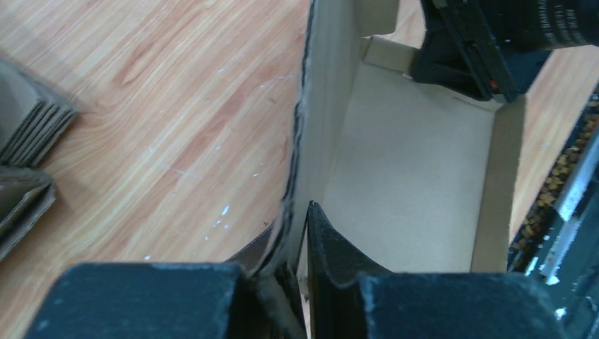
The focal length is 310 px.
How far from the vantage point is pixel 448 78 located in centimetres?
23.4

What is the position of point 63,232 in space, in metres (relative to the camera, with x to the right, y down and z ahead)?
(-0.192, 0.047, 0.240)

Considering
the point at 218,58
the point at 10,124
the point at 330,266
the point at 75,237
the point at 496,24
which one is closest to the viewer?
the point at 330,266

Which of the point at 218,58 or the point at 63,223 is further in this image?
the point at 218,58

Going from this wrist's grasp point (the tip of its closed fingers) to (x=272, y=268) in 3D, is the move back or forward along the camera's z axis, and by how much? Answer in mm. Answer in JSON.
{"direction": "back", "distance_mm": 76}

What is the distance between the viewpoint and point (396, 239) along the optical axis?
243mm

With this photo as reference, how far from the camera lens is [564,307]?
0.813ft

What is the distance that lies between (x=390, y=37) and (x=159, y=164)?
0.244 metres

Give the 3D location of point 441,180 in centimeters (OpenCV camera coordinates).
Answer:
(11.4, 0.7, 25.5)

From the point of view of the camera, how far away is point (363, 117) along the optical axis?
26.7 cm

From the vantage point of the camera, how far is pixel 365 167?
25.6cm

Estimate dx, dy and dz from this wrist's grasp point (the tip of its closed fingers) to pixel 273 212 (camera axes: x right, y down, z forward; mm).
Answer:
(-25, 16, 104)

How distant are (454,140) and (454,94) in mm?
42

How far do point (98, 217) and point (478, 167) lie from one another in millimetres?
317

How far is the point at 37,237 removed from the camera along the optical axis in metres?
0.237

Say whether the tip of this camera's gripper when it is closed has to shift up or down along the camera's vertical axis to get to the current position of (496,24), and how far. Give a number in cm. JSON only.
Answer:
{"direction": "up", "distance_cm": 9.2}

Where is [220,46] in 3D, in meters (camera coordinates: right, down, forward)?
(-0.080, -0.118, 0.285)

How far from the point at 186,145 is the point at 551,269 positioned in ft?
1.077

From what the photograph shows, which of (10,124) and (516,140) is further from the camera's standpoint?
(516,140)

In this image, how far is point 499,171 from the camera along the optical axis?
25.2 cm

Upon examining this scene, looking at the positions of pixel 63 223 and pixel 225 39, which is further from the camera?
pixel 225 39

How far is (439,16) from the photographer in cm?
18.0

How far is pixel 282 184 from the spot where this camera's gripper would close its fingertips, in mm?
110

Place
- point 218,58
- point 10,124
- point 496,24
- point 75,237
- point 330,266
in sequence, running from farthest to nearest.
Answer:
1. point 218,58
2. point 75,237
3. point 10,124
4. point 496,24
5. point 330,266

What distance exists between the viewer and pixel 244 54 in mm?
284

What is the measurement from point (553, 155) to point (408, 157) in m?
0.143

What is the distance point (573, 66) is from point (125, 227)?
1.456ft
